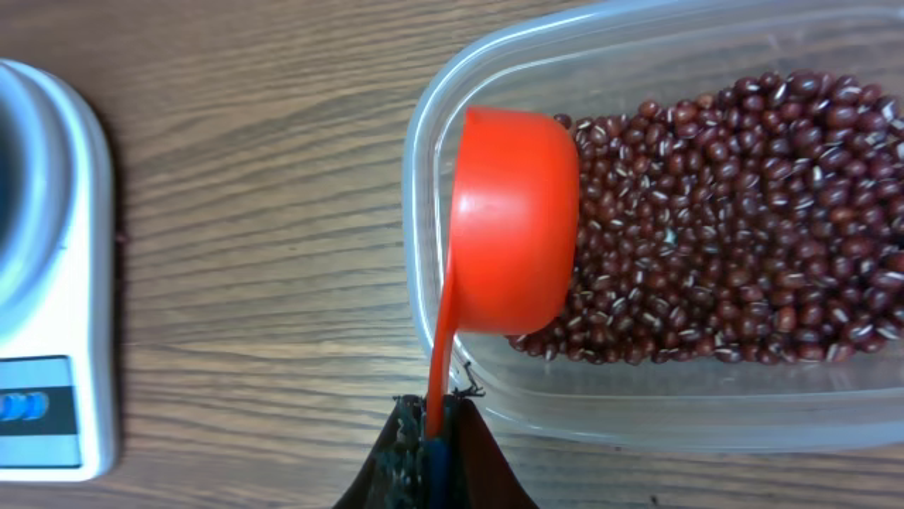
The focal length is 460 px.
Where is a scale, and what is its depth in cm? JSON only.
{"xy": [58, 416], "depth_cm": 22.3}
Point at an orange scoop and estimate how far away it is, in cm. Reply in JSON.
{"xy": [513, 218], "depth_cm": 10.0}
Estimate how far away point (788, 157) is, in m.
0.147
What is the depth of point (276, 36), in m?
0.235
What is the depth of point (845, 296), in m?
0.136
